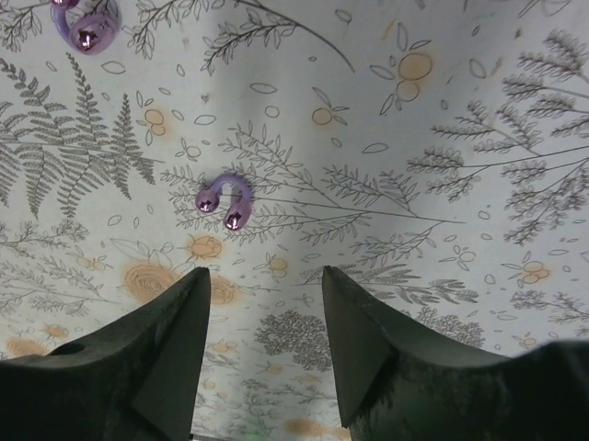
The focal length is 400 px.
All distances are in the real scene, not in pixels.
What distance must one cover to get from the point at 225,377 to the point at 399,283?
177 millimetres

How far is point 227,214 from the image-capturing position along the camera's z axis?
0.215 m

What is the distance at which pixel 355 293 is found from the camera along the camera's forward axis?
11.2cm

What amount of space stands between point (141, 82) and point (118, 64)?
0.012m

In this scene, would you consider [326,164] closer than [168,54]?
No

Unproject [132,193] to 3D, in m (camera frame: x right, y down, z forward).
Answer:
(-0.090, -0.015, 0.213)

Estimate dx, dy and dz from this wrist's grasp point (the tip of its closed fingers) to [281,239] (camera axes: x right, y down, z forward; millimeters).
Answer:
(3, -9, 79)

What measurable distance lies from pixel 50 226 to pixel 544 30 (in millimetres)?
266

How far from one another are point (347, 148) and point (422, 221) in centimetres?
6.0

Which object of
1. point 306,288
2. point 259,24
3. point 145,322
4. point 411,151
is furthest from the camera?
point 306,288

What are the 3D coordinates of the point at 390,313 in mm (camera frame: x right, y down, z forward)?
(23, 23, 98)

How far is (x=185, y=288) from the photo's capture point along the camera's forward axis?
112mm

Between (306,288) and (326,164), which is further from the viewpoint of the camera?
(306,288)

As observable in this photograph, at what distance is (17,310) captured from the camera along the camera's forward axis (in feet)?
0.964

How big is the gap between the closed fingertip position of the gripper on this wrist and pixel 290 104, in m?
0.077

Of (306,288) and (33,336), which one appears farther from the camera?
(33,336)

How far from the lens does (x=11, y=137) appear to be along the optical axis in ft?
0.641

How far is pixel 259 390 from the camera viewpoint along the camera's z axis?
0.341 meters

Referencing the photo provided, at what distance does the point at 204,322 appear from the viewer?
133mm

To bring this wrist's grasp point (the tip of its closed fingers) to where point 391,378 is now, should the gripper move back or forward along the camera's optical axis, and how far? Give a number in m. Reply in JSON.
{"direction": "back", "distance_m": 0.081}

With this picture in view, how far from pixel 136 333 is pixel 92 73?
141mm

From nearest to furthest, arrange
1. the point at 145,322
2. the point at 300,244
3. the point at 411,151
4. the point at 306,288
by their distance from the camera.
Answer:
the point at 145,322 < the point at 411,151 < the point at 300,244 < the point at 306,288

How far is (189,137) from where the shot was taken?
0.623ft

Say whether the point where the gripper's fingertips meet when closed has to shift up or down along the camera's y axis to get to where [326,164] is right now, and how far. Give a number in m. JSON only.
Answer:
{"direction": "up", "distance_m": 0.047}

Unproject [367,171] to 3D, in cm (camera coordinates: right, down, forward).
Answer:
(3.5, -2.4, 19.6)

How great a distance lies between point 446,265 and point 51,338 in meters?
0.309

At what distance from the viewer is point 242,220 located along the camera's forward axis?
213 mm
